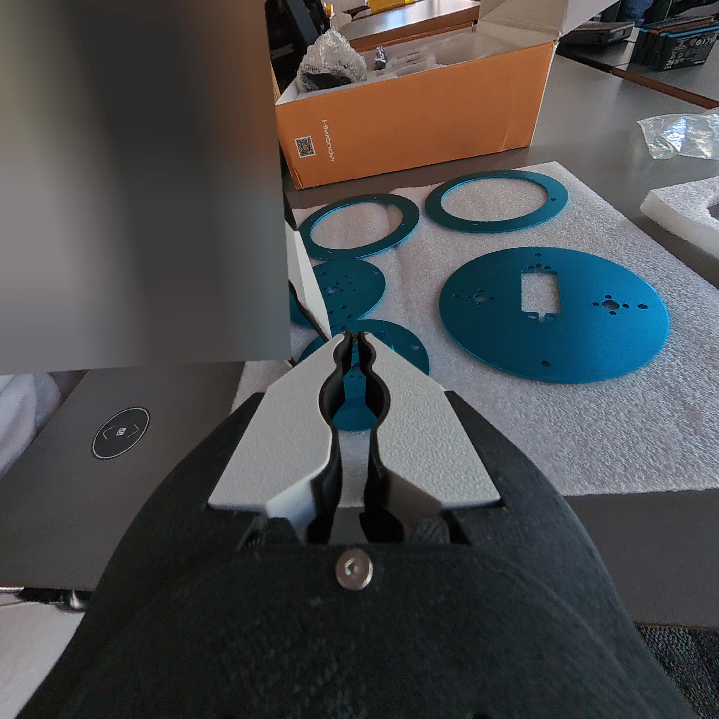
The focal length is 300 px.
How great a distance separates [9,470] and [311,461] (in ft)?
0.761

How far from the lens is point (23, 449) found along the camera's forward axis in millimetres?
199

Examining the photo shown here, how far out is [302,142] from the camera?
1.134ft

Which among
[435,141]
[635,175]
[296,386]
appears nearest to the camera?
[296,386]

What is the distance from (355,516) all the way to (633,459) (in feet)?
0.386

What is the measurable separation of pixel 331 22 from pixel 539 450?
6.589 meters

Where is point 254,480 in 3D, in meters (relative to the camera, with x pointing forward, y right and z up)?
(0.069, -0.024, -0.028)

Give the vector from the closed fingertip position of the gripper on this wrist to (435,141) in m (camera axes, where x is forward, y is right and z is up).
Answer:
(0.192, 0.088, 0.236)

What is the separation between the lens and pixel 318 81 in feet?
1.382

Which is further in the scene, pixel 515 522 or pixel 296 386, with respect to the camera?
pixel 296 386

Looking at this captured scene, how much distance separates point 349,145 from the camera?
34.9 cm

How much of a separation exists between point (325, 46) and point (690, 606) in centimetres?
65.1

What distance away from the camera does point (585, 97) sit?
41.5 cm

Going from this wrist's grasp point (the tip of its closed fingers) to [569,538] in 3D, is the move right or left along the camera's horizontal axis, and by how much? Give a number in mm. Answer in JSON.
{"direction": "right", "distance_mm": 42}

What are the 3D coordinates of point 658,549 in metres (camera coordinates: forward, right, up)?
(0.106, 0.106, -0.067)

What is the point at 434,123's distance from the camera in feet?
1.085

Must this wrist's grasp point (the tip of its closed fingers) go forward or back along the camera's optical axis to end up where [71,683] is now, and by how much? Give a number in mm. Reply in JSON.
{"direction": "back", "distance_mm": 111}

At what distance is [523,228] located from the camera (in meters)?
0.241

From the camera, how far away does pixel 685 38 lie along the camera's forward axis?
0.401 meters

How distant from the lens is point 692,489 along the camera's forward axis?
11.5cm

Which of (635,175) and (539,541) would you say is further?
(635,175)

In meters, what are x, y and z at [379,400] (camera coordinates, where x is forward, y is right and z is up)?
(0.101, 0.007, -0.014)

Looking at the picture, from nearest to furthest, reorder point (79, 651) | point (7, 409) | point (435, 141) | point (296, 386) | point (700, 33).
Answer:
point (79, 651), point (296, 386), point (7, 409), point (435, 141), point (700, 33)

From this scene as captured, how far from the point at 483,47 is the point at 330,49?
0.718 feet

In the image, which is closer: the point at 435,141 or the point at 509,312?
the point at 509,312

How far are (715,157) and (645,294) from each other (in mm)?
206

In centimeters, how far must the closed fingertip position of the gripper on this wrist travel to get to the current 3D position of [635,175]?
30.8
